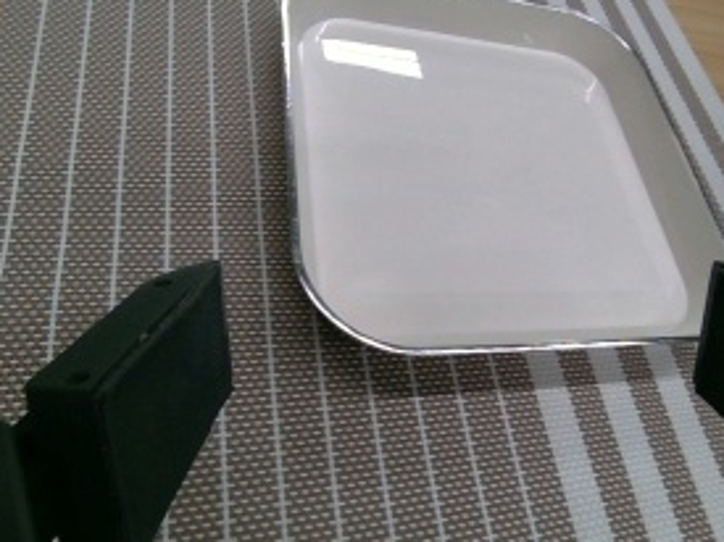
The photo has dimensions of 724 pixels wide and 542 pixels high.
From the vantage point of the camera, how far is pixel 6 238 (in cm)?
15.2

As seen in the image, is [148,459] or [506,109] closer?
[148,459]

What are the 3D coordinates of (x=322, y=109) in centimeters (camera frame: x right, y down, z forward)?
(-1.3, -5.6, 19.7)

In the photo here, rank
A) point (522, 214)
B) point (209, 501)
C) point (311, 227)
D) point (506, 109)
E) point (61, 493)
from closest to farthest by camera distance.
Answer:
point (61, 493), point (209, 501), point (311, 227), point (522, 214), point (506, 109)

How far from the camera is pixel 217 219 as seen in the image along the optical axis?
0.551 ft

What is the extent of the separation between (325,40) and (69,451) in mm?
182

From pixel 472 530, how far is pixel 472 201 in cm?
10.3

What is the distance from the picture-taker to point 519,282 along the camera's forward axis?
18.2 centimetres

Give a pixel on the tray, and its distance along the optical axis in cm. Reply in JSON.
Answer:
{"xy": [475, 180], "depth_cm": 19.9}

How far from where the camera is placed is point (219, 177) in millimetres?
175

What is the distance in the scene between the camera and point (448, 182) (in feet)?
0.640

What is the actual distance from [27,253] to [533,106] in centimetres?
18.1

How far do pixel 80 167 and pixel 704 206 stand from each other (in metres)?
0.208

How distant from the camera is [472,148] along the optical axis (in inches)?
8.10

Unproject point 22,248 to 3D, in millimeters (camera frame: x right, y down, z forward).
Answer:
(-85, -6, 152)

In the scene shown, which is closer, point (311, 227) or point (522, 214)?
point (311, 227)

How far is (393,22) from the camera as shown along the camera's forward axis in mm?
225

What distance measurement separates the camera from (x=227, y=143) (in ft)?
0.594
